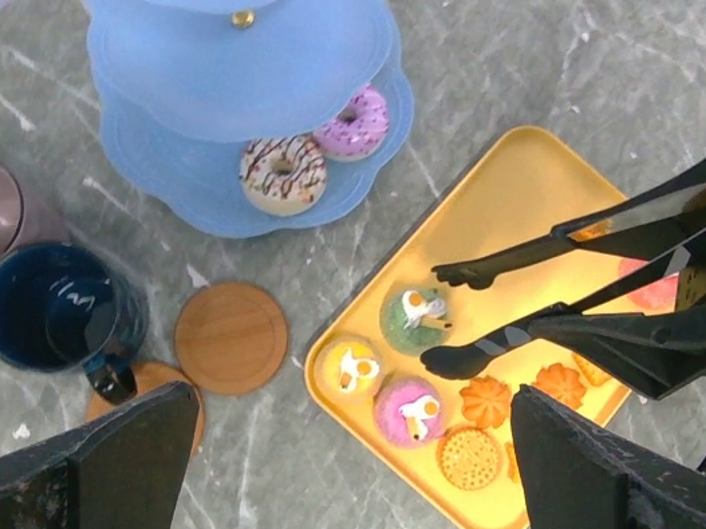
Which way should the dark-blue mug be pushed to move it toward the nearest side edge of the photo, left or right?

left

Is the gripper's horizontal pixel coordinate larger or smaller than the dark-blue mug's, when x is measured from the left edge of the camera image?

larger

